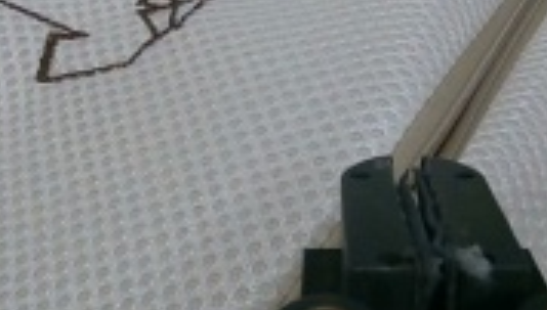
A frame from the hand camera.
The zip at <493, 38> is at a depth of 20 cm.
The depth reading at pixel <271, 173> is 17 cm.
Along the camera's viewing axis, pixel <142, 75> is 19 cm out.
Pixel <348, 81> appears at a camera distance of 18 cm.
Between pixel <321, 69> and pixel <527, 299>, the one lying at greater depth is pixel <321, 69>.
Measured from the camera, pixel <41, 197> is 17 cm away.
